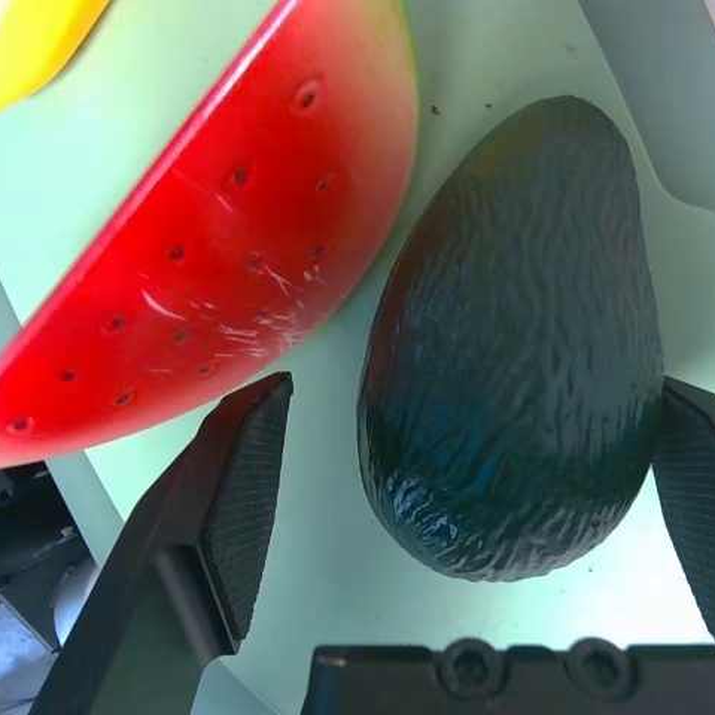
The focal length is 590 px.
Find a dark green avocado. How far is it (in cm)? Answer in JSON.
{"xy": [520, 341], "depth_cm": 8.9}
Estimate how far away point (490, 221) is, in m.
0.09
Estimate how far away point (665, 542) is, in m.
0.14
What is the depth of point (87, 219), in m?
0.17
